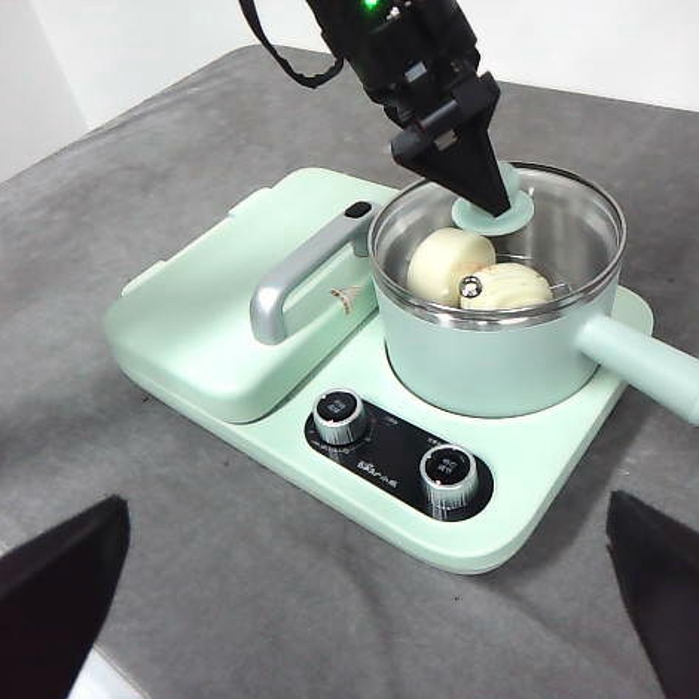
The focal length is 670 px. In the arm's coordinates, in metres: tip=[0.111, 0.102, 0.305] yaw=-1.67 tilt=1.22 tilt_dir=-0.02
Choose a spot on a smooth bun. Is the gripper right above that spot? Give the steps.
Smooth bun: pixel (449, 266)
Spot straight below the gripper: below the image
Offset right in the image ≈ 0.024 m
Offset up in the image ≈ 0.296 m
Image right, in the arm's axes = (cos(yaw), sin(yaw)) = (cos(-1.67), sin(-1.67)) = (-0.099, -0.995)
Image up, in the arm's axes = (-sin(yaw), cos(yaw)) = (0.995, -0.099)
Move = offset right × image right + offset up × image up = 0.024 × (-0.099, -0.995) + 0.296 × (0.995, -0.099) = (0.292, -0.053) m
Target = tip + move = (0.111, 0.102) + (0.292, -0.053) = (0.403, 0.049) m
Length of the move = √(0.292² + (-0.053)²) = 0.297 m
Lined up (within 0.02 m)? 0.297 ≥ 0.02, so no
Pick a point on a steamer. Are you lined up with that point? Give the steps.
Steamer: pixel (491, 366)
Spot straight below the gripper: below the image
Offset right in the image ≈ 0.040 m
Offset up in the image ≈ 0.220 m
Image right, in the arm's axes = (cos(yaw), sin(yaw)) = (cos(-1.67), sin(-1.67)) = (-0.099, -0.995)
Image up, in the arm's axes = (-sin(yaw), cos(yaw)) = (0.995, -0.099)
Move = offset right × image right + offset up × image up = 0.040 × (-0.099, -0.995) + 0.220 × (0.995, -0.099) = (0.215, -0.062) m
Target = tip + move = (0.111, 0.102) + (0.215, -0.062) = (0.326, 0.040) m
Length of the move = √(0.215² + (-0.062)²) = 0.224 m
Lined up (within 0.02 m)? 0.224 ≥ 0.02, so no
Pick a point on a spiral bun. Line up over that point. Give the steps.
Spiral bun: pixel (512, 287)
Spot straight below the gripper: below the image
Offset right in the image ≈ 0.060 m
Offset up in the image ≈ 0.260 m
Image right, in the arm's axes = (cos(yaw), sin(yaw)) = (cos(-1.67), sin(-1.67)) = (-0.099, -0.995)
Image up, in the arm's axes = (-sin(yaw), cos(yaw)) = (0.995, -0.099)
Move = offset right × image right + offset up × image up = 0.060 × (-0.099, -0.995) + 0.260 × (0.995, -0.099) = (0.253, -0.085) m
Target = tip + move = (0.111, 0.102) + (0.253, -0.085) = (0.364, 0.017) m
Length of the move = √(0.253² + (-0.085)²) = 0.267 m
Lined up before moving (within 0.02 m)? 0.267 ≥ 0.02, so no
